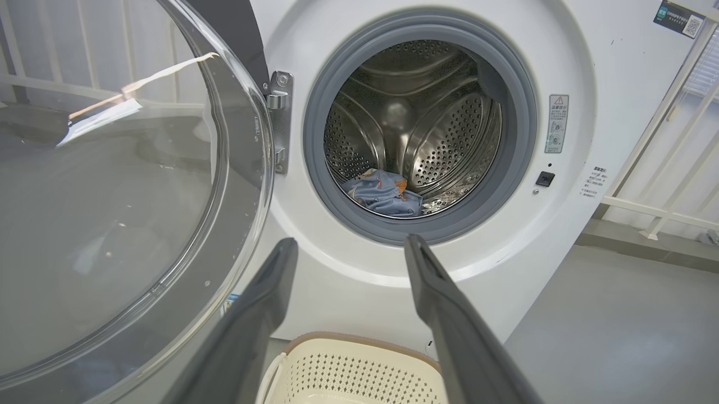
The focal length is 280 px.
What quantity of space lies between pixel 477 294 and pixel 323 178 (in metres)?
0.34

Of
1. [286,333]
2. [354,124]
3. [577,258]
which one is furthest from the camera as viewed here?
[577,258]

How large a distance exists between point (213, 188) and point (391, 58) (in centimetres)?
48.4

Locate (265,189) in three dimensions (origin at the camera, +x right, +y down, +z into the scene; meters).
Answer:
(-0.084, -0.005, 0.245)

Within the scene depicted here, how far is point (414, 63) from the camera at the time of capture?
0.61 m

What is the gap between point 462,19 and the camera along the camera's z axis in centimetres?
32.7

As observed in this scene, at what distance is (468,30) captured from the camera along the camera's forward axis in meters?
0.33

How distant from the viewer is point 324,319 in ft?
1.73

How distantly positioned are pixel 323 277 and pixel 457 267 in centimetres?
23.7

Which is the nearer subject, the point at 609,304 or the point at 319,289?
the point at 319,289

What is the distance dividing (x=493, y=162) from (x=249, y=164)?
0.41m

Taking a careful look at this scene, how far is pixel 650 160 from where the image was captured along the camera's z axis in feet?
3.84

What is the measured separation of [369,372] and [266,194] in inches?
15.95

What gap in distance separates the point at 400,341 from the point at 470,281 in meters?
0.20

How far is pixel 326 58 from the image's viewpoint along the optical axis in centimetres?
34.8

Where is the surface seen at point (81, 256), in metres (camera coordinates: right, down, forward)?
(-0.219, 0.048, 0.206)

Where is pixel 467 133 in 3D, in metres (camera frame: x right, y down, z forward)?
(0.282, -0.162, 0.720)

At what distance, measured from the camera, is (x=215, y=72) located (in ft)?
0.68

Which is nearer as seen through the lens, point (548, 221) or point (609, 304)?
point (548, 221)

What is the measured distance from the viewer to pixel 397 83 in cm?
64.4

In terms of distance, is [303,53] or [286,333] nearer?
[303,53]

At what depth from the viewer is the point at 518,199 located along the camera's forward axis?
43.2 cm

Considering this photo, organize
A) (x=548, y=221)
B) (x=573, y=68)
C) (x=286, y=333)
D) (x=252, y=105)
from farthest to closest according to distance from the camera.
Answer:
(x=286, y=333) > (x=548, y=221) > (x=573, y=68) > (x=252, y=105)
